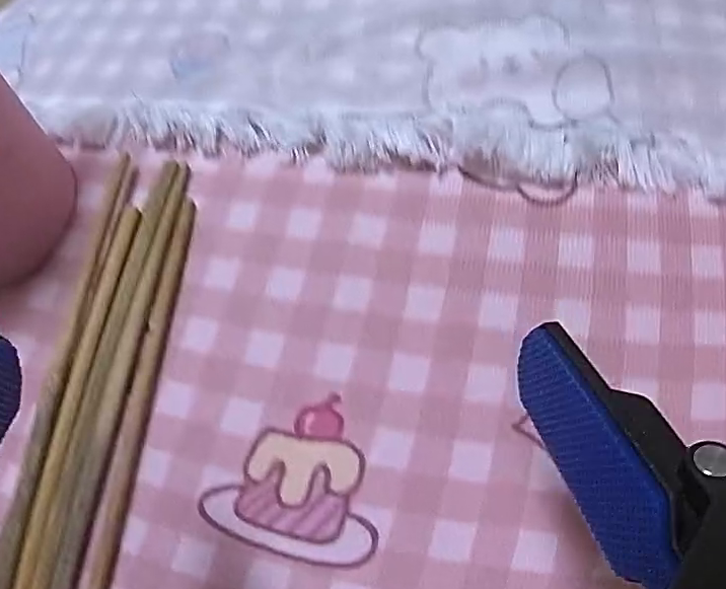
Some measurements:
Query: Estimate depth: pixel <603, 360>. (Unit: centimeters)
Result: Approx. 18.8 cm.
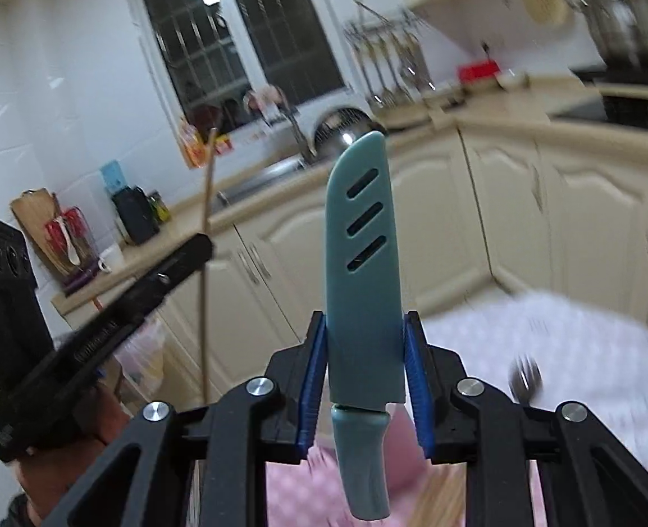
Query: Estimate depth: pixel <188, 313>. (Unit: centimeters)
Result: Approx. 122.0 cm.
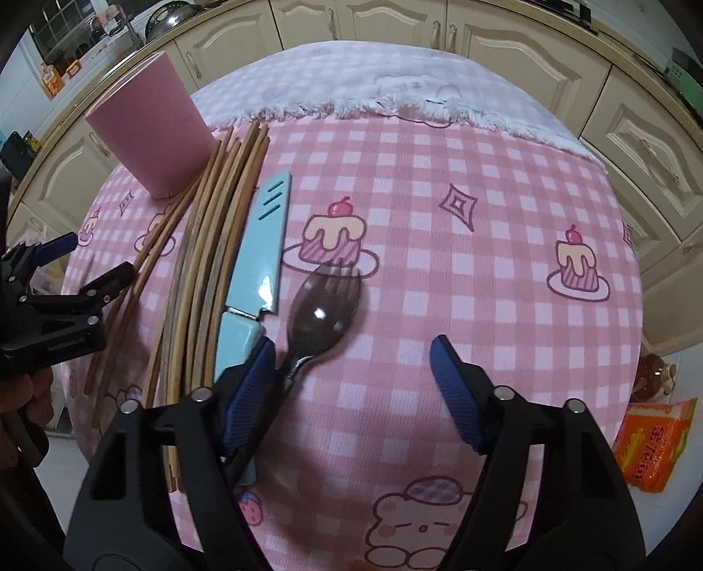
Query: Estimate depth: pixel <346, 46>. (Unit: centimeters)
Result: Approx. 26.7 cm.
